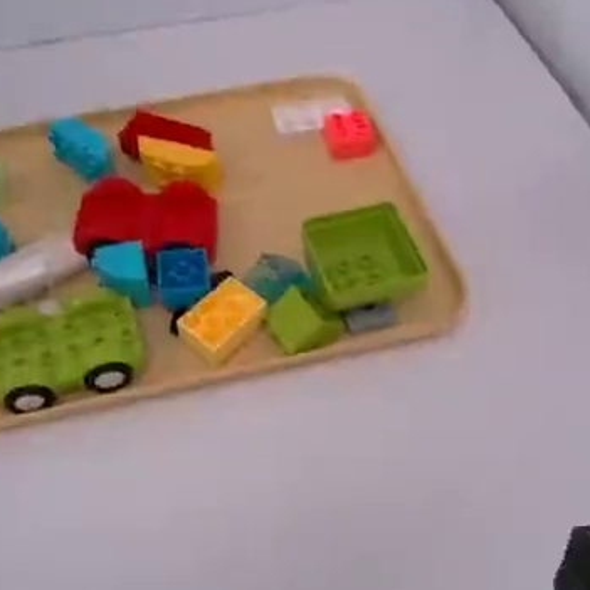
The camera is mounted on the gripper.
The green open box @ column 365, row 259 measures 2.7 inches across.
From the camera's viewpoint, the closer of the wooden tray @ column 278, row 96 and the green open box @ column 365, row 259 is the green open box.
